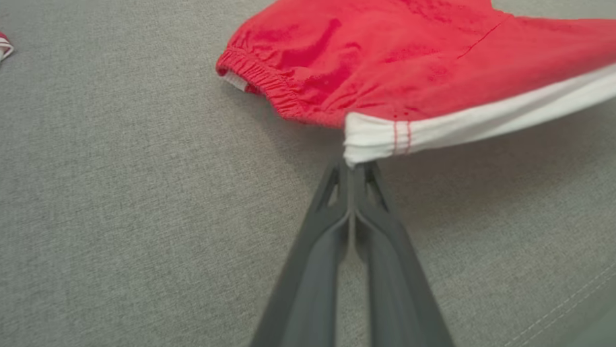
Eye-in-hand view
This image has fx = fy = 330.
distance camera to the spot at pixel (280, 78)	22 cm
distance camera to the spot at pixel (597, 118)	25 cm
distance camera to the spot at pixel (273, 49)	23 cm
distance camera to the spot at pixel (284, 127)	23 cm
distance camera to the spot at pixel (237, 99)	24 cm
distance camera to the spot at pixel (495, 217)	21 cm
